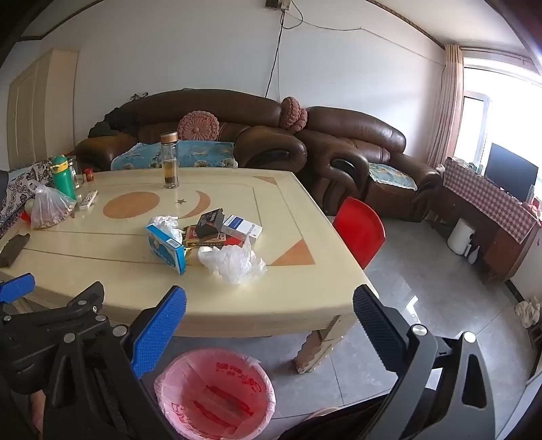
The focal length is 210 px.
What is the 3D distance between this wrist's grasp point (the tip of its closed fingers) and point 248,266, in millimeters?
209

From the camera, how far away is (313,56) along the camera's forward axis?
159.1cm

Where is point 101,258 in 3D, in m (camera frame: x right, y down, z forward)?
(-0.376, 0.068, 0.353)

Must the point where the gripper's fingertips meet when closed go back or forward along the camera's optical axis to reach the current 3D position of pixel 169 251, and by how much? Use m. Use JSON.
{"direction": "forward", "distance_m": 0.220}

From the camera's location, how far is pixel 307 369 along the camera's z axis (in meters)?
0.595

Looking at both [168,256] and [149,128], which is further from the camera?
[149,128]

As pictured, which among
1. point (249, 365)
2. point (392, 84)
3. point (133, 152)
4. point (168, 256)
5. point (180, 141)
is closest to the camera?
point (168, 256)

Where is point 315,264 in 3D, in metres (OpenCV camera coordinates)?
(0.103, 0.078, 0.446)

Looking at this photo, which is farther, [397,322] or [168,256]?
[168,256]

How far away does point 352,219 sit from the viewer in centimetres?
74.3

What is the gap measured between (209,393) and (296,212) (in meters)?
0.666

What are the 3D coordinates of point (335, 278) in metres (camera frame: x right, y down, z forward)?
(0.140, 0.105, 0.414)

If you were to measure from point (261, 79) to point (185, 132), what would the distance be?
0.955 meters

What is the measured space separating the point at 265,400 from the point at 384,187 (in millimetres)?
1632

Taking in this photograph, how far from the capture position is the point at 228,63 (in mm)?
1559

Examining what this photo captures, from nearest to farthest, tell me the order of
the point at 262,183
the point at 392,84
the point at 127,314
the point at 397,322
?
the point at 397,322
the point at 127,314
the point at 262,183
the point at 392,84

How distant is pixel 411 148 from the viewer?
222.6 cm

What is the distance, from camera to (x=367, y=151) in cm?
185.8

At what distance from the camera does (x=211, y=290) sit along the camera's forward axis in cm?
35.0

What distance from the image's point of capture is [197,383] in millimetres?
462

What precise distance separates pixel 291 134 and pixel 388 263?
135.4 cm

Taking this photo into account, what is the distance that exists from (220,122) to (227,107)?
0.154 meters

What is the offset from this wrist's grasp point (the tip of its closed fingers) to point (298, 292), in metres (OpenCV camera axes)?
(0.054, 0.082, 0.245)

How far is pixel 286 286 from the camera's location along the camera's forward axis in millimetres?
382

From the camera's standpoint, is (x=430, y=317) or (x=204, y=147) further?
(x=204, y=147)

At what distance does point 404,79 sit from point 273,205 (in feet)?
8.922

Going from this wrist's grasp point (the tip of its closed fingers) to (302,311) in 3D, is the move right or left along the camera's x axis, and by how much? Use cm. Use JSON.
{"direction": "right", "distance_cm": 5.8}
